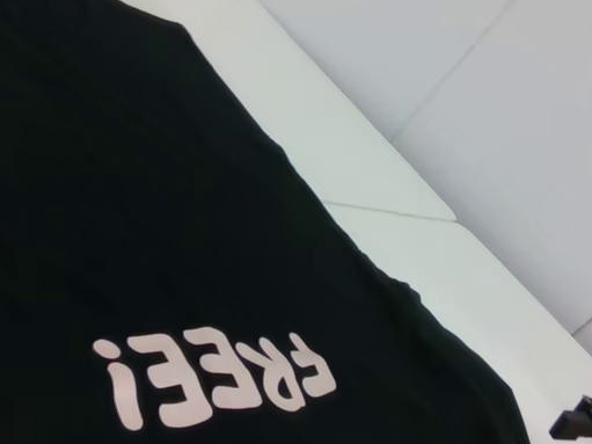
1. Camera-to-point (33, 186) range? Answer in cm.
40 centimetres.
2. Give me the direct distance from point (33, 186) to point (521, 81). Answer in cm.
74 centimetres.
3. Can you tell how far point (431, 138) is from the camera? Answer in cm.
103 centimetres.
